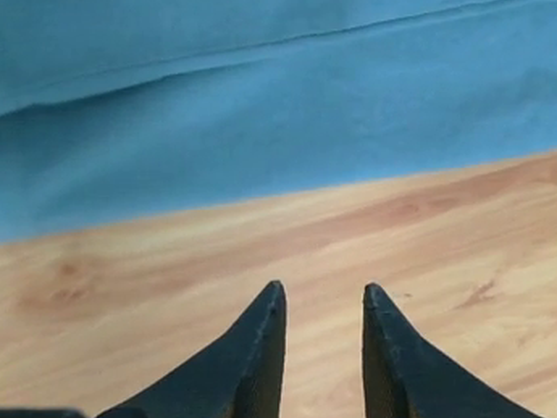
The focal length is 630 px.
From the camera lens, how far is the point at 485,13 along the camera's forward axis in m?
0.238

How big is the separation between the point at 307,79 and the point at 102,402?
0.161 m

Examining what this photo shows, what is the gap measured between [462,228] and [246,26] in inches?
5.79

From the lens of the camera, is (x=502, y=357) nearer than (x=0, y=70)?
No

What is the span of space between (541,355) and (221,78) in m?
0.258

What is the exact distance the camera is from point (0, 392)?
0.255m

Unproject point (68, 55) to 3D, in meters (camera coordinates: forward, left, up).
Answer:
(0.187, 0.060, 0.044)

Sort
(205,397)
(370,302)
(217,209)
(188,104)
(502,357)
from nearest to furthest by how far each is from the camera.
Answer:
(205,397) < (370,302) < (188,104) < (217,209) < (502,357)

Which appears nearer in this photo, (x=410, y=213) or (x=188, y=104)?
(x=188, y=104)

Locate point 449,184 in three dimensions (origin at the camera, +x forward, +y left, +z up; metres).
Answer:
(0.277, -0.077, 0.011)

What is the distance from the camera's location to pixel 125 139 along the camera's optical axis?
0.673 feet

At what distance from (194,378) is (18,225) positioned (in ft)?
0.439

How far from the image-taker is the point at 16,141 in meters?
0.192

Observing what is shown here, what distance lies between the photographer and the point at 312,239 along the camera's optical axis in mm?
268

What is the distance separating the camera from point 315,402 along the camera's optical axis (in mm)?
313

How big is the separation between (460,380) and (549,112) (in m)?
0.207

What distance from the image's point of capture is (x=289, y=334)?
0.288 metres

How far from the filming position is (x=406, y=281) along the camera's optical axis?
0.296 m

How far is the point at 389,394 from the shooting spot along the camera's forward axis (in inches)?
3.45

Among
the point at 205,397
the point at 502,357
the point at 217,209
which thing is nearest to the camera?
the point at 205,397

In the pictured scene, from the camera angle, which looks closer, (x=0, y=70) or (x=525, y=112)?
(x=0, y=70)

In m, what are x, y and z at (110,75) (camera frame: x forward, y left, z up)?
(0.194, 0.050, 0.040)

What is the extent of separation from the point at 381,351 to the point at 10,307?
17.9 cm
